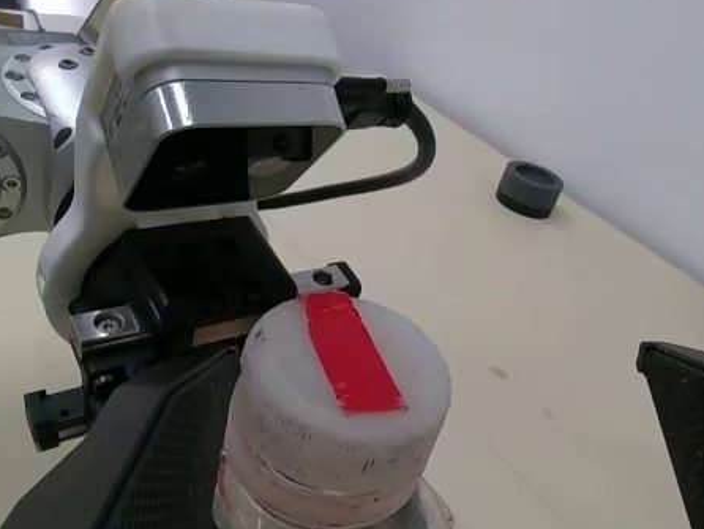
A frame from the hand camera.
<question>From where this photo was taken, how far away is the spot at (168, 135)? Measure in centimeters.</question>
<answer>11.9</answer>
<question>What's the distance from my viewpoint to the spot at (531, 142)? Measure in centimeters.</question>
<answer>76.6</answer>
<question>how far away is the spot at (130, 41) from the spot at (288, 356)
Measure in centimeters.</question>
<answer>6.6</answer>
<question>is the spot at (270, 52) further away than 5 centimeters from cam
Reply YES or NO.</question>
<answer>YES</answer>
